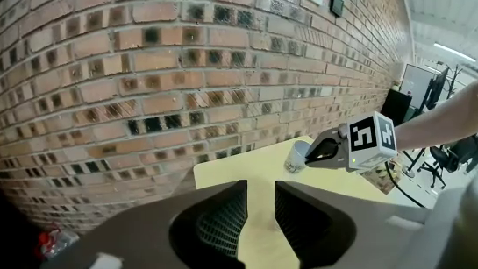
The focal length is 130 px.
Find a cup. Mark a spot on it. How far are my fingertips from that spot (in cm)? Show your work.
Where the fingertips would meet: pixel (267, 178), depth ≈ 11.0 cm
Cup: pixel (295, 162), depth ≈ 33.3 cm
Ahead = object depth - fingertip depth = 33.3 - 11.0 = 22.3 cm
Right of the fingertips ≈ 8.8 cm
Down from the fingertips ≈ 6.5 cm
Straight-line distance = √(ahead² + right² + down²) = √(22.3² + 8.8² + 6.5²) = 24.8 cm
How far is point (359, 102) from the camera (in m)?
1.03
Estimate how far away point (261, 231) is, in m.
0.28
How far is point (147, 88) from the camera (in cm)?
28.4
